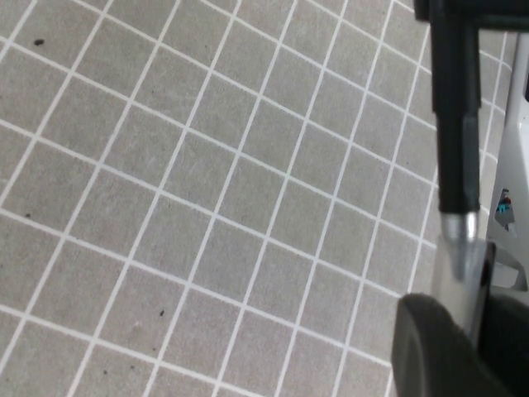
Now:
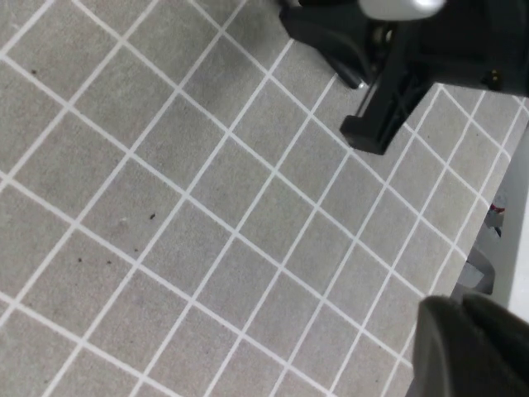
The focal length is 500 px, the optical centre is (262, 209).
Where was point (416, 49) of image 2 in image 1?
moved
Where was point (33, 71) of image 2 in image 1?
[27, 215]
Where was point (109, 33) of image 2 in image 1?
[86, 161]
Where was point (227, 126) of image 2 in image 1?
[212, 210]
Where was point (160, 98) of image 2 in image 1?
[145, 203]
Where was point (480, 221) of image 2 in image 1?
[484, 227]
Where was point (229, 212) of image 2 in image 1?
[233, 288]
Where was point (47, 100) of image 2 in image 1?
[45, 236]
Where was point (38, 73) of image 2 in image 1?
[32, 215]
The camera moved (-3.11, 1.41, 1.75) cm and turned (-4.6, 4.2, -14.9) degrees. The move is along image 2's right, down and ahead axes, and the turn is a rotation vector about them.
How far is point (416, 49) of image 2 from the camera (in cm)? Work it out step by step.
Match in image 1: it moved, so can't triangulate
Depth by eye ≈ 23.7 cm
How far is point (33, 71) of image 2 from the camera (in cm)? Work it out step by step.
Match in image 1: (27, 215)
Lens distortion: small
Without the rotation = (27, 215) rotated by (4.6, -4.2, 14.9) degrees = (-9, 106)
Shift in x = -9 - 33 = -42 px
Pixels from centre = -9 - 262 = -271 px
Depth = (focal length · move right - pixels from centre · move ahead) / shift = (500 · (-3.11) - (-271) · 1.75) / (-42) = (-1555 - (-474.25)) / (-42) = -1080.75 / (-42) = 25.7 cm
